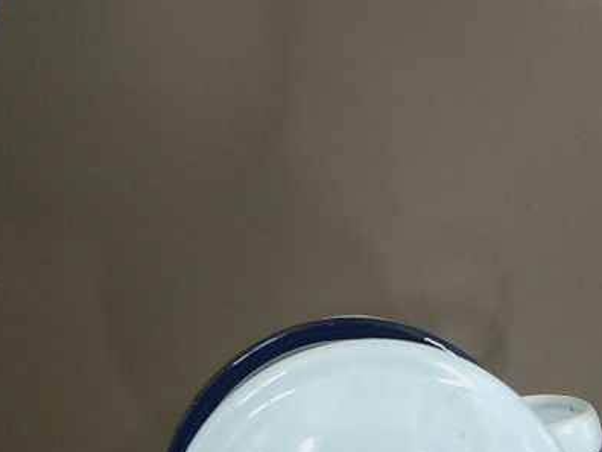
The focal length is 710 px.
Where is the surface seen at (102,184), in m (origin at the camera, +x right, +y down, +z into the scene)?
(-0.085, -0.018, 0.308)

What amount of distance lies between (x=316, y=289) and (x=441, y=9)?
5.11 inches

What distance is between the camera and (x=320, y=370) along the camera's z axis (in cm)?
16.5

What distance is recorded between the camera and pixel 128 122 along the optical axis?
308mm

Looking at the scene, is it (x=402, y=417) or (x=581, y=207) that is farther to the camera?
(x=581, y=207)

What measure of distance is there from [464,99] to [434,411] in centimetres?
16.9

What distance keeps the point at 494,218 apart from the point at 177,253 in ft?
0.444

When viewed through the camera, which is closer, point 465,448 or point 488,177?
point 465,448

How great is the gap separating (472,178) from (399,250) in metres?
0.043

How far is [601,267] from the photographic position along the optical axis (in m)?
0.288

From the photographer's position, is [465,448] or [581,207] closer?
[465,448]

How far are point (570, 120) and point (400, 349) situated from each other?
17.1 centimetres

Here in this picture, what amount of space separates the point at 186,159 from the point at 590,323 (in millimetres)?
184

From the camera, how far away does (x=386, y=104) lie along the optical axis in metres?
0.299

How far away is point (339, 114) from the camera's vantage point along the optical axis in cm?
30.1

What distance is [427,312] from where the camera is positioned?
11.54 inches

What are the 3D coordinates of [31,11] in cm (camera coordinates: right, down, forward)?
(-11.7, -9.3, 31.4)

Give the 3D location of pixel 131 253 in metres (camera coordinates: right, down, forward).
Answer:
(-0.072, 0.012, 0.306)

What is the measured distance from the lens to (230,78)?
0.306 m

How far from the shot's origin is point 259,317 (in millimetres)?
300

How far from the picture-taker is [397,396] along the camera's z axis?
6.45 inches
